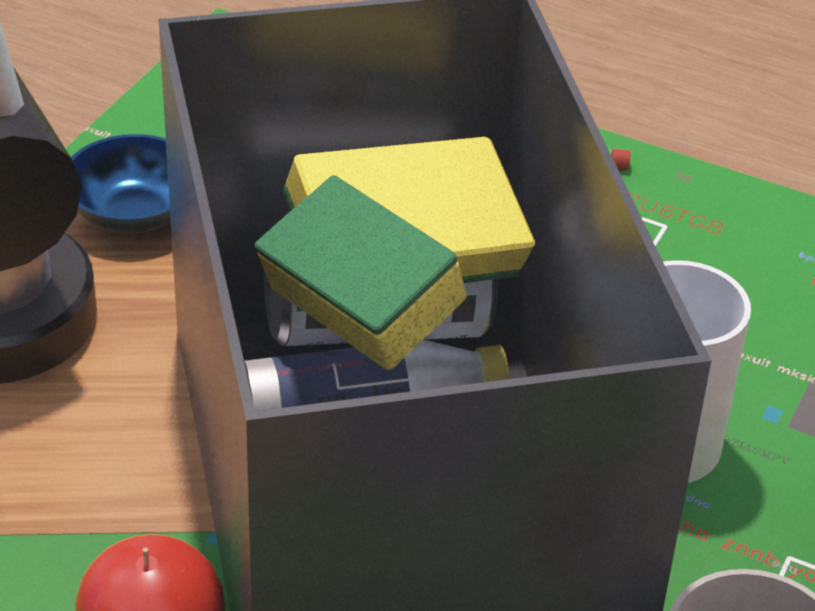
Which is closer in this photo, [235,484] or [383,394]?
[235,484]

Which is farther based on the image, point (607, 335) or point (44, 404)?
point (44, 404)

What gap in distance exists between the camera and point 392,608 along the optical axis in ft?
2.875

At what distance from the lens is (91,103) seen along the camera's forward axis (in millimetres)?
2860

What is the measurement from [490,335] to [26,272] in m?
0.275

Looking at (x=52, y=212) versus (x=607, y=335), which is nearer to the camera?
(x=607, y=335)

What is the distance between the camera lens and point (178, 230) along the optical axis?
3.374ft

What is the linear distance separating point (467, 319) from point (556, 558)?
0.706ft

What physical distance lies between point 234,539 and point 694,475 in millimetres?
287

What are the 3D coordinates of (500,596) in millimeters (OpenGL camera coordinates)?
(43, -135, -888)

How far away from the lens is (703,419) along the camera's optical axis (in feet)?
3.376

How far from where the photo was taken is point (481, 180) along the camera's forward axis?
3.295 feet

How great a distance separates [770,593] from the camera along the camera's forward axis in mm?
918

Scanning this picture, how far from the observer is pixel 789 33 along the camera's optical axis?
3071 millimetres

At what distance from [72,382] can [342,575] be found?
1.014 feet

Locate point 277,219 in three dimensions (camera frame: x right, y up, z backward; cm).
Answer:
(-7.5, 5.0, -109.4)

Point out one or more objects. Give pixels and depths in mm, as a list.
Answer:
- sponge (361, 271): 895 mm

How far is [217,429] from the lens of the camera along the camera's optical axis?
925 millimetres
